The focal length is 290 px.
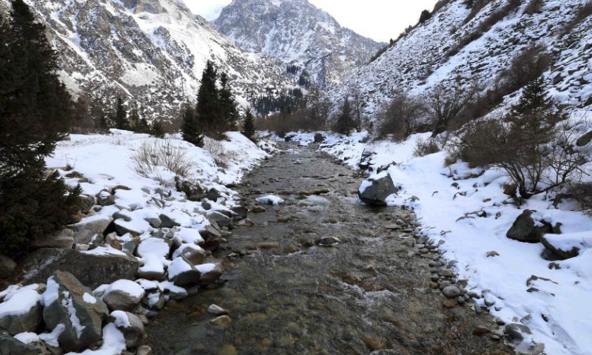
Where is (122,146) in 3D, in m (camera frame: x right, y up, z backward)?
(-8.25, 1.49, -13.74)

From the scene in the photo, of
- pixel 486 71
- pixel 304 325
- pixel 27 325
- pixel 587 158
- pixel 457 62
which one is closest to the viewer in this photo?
pixel 27 325

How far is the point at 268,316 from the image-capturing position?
17.2 feet

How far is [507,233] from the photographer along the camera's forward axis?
6973mm

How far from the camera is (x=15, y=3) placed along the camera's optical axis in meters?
17.4

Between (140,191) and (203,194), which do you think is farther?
(203,194)

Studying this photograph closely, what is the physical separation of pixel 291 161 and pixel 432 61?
24.7 m

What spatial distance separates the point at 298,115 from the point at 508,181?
5728 cm

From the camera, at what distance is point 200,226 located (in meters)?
8.23

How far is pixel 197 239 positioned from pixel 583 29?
26000 mm

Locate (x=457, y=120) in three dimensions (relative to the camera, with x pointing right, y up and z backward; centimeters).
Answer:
(1090, 387, -1950)

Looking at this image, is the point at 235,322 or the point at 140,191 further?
the point at 140,191

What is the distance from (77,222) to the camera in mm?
6059

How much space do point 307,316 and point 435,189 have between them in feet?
28.9

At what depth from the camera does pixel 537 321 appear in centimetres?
458

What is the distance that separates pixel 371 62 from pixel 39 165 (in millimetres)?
60102

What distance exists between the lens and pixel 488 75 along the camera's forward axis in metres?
24.2

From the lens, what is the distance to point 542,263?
5738 millimetres

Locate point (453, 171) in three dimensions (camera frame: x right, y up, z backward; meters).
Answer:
(6.70, 0.24, -12.32)

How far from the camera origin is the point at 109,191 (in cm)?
802

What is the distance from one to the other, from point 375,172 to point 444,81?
59.3ft

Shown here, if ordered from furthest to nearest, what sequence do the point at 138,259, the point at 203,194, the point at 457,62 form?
1. the point at 457,62
2. the point at 203,194
3. the point at 138,259

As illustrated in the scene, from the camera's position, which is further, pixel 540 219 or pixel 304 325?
pixel 540 219
